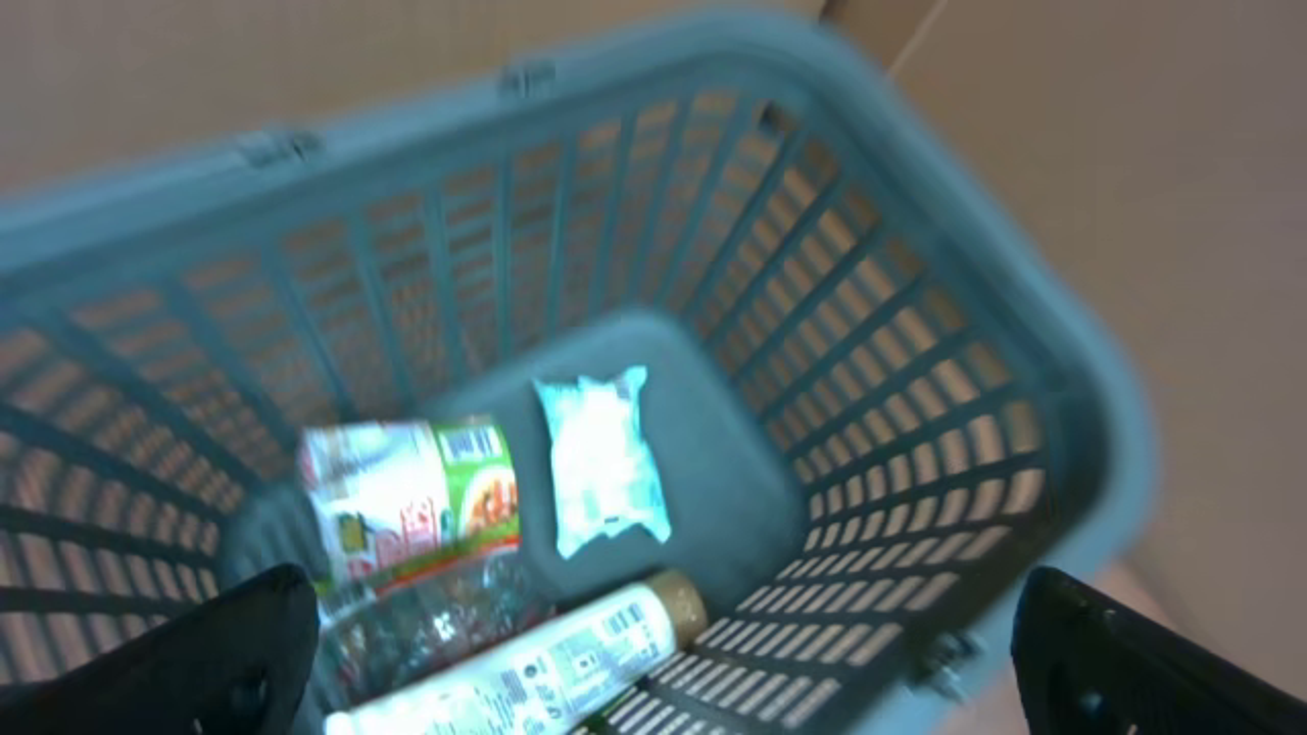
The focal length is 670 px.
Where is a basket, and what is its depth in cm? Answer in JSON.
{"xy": [674, 203], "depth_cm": 41.0}
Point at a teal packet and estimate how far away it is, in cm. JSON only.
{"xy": [609, 501], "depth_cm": 43.9}
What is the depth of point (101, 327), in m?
0.24
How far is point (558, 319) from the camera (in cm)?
46.7
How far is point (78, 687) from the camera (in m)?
0.06
